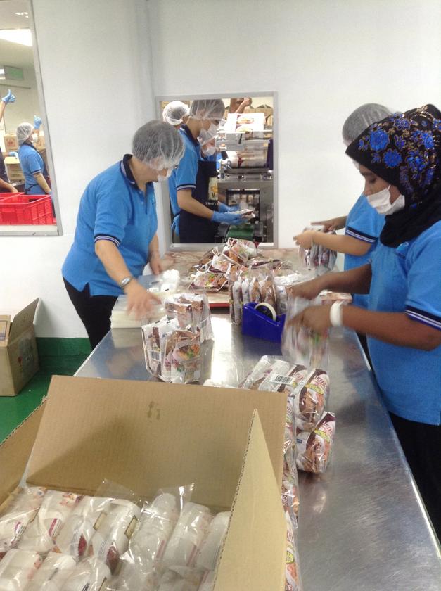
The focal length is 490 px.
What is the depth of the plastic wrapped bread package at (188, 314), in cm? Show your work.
Opposite edges: (202, 294), (202, 342)
Physical span: about 17.5 cm
Span in the image = 342 - 294 = 48 px
Distance = focal length * physical span / span in the image = 490 * 17.5 / 48 = 178.6 cm
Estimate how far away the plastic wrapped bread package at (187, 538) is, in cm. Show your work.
Opposite edges: (199, 504), (172, 567)
Physical span: about 11.7 cm
Span in the image = sqrt((199 - 172)^2 + (567 - 504)^2) = 69 px
Distance = focal length * physical span / span in the image = 490 * 11.7 / 69 = 83.1 cm
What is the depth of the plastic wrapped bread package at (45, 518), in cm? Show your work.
Opposite edges: (65, 492), (31, 551)
Physical span: about 12.3 cm
Span in the image = sqrt((65 - 31)^2 + (551 - 492)^2) = 68 px
Distance = focal length * physical span / span in the image = 490 * 12.3 / 68 = 88.6 cm
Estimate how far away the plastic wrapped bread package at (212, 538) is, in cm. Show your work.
Opposite edges: (225, 511), (202, 571)
Physical span: about 10.6 cm
Span in the image = sqrt((225 - 202)^2 + (571 - 511)^2) = 64 px
Distance = focal length * physical span / span in the image = 490 * 10.6 / 64 = 81.2 cm
